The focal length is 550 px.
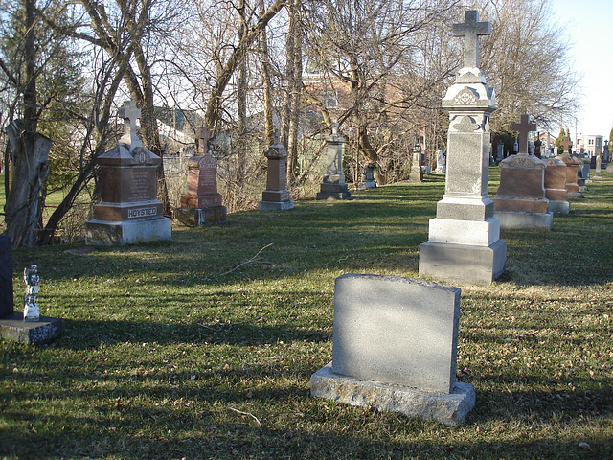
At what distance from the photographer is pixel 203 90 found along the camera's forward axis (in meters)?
17.2

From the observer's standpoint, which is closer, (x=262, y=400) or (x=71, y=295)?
(x=262, y=400)

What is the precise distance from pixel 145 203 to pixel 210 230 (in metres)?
2.03

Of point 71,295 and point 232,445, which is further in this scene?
point 71,295

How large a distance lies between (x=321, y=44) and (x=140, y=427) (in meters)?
17.7

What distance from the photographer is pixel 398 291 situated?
12.4 feet

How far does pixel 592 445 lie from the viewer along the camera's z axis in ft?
11.3

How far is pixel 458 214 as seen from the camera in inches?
320

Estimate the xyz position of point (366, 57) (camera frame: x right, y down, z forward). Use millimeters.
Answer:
(2300, -6604, 21078)

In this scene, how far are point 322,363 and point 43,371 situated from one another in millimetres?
2233

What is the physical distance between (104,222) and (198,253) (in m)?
2.03

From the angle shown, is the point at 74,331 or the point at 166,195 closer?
the point at 74,331

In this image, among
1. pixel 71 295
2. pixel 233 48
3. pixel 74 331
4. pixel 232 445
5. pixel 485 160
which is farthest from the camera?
pixel 233 48

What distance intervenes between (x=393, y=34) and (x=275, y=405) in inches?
811

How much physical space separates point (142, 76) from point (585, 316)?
39.4ft

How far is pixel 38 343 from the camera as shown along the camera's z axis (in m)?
4.82

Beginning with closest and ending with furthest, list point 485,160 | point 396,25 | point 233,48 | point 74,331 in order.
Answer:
point 74,331 < point 485,160 < point 233,48 < point 396,25

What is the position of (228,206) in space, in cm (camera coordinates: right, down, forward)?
(-252, -76, 1770)

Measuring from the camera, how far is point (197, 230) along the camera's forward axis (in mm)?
12516

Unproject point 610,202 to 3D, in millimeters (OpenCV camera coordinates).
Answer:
(10461, -939, 18875)

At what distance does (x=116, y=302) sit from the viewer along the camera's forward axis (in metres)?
6.42

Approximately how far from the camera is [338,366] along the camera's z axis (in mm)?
4082

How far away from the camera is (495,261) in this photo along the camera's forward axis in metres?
7.88
